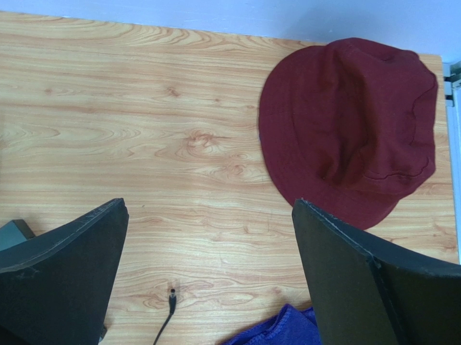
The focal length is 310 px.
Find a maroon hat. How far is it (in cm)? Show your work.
Position in the image: (348, 130)
Endpoints: (258, 129), (433, 136)
Apparent size = √((433 - 258)² + (136 - 129)²) = 175 px
True size ≈ 20.0 cm
Depth = focal length · true size / apparent size = 310 · 20.0 / 175 = 35.4 cm
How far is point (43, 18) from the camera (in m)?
0.384
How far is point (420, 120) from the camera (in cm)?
34.8
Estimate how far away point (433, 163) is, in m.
0.340
